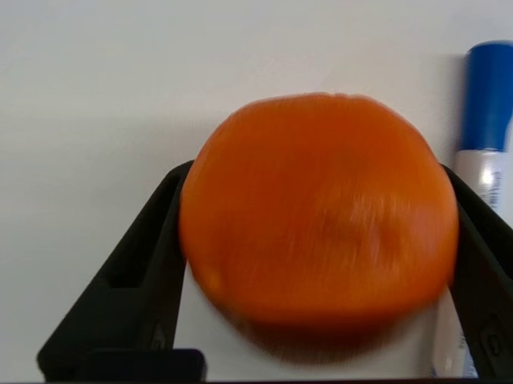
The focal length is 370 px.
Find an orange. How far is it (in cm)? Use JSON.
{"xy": [320, 207], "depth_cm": 7.6}
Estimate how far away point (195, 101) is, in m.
0.16
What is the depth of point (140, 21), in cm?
15.9
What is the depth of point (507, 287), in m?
0.07
